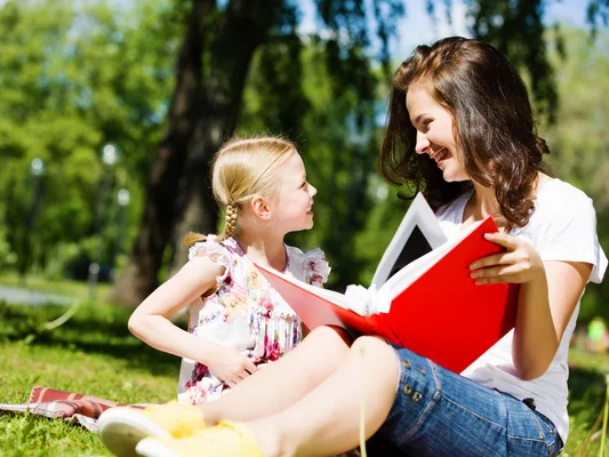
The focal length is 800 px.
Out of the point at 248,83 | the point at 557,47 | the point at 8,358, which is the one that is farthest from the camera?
the point at 248,83

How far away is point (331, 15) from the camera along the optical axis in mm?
8591

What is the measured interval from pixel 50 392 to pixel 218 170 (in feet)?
3.49

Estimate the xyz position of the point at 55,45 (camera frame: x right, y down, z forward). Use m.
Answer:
(-9.51, -7.00, 30.34)

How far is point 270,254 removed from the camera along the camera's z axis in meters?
2.82

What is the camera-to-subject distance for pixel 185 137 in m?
10.4

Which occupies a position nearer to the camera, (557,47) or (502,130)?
(502,130)

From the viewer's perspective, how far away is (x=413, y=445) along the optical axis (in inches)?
74.9

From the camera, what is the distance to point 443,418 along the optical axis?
186 cm

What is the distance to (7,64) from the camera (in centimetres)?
2952

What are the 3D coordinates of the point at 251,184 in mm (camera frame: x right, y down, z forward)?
(-179, -150, 2717)

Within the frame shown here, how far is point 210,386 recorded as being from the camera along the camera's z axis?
8.12 feet

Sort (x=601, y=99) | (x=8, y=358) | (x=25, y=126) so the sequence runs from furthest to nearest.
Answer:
(x=25, y=126)
(x=601, y=99)
(x=8, y=358)

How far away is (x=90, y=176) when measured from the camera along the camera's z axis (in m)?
28.3

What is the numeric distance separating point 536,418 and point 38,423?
1.51 meters

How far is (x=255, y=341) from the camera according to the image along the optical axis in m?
2.59

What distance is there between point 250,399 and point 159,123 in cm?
2695

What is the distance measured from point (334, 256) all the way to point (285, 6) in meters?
18.0

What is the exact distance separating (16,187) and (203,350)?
32.0 m

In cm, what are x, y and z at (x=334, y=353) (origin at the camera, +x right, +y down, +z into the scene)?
(7, 30, 194)

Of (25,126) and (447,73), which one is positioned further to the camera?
(25,126)

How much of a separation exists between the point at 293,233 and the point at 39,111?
11.2m
